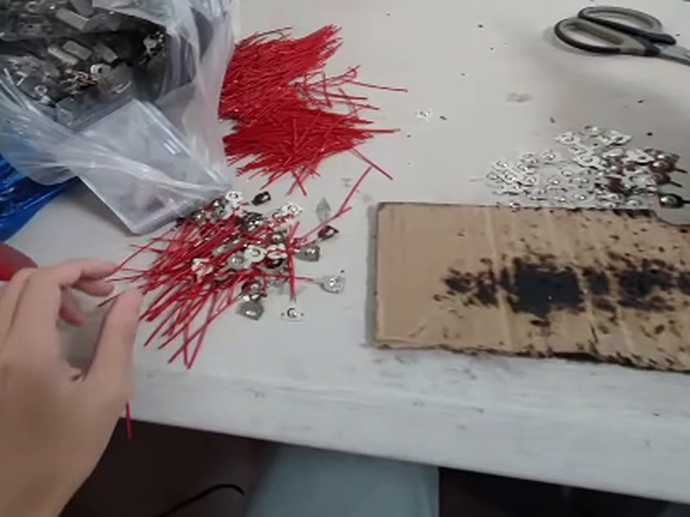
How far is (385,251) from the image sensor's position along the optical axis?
1.170 feet

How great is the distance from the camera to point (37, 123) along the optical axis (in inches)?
12.22

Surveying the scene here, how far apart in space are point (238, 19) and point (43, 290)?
0.42m

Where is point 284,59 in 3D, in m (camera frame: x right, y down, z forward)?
(-0.048, -0.230, 0.452)

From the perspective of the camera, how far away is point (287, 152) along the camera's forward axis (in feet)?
1.32

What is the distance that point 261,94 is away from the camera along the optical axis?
1.402ft

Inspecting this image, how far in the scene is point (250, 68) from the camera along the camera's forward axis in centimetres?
44.5

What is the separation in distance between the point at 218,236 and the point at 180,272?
0.04 m

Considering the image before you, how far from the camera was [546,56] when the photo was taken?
0.44 meters

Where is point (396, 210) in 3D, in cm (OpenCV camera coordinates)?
(3.2, -4.1, 36.6)

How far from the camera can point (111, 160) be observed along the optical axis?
32.7 centimetres

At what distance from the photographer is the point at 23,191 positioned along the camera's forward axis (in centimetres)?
37.1

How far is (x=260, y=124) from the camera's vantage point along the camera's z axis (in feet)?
1.35

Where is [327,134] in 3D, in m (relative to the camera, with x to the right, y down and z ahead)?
(-0.010, -0.121, 0.408)
